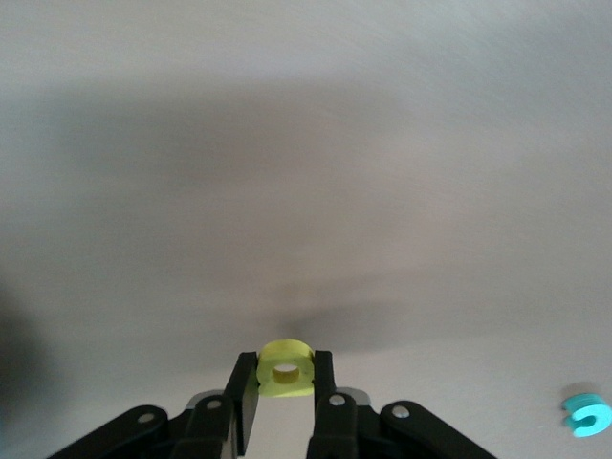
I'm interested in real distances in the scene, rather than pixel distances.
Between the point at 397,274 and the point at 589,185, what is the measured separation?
3.45 inches

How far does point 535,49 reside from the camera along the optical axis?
131 mm

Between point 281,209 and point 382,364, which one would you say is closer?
point 281,209

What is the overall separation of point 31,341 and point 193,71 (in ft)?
0.484

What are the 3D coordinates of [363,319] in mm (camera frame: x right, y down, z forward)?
(26, 41, 176)

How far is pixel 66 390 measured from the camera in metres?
0.186

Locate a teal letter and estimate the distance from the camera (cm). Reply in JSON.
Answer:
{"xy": [584, 414], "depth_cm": 19.9}

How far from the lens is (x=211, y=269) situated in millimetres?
162

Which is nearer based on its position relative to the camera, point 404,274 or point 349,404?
point 349,404

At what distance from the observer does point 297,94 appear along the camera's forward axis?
0.134 metres

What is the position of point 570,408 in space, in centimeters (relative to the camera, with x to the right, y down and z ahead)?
(14.3, 9.6, 20.1)

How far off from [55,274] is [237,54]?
0.398 ft

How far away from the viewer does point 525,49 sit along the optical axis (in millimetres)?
131

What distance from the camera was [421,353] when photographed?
7.34 inches

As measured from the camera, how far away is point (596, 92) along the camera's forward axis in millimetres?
138

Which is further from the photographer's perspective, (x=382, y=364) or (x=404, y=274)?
(x=382, y=364)

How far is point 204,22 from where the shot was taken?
4.87 inches

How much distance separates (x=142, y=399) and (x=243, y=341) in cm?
6.6
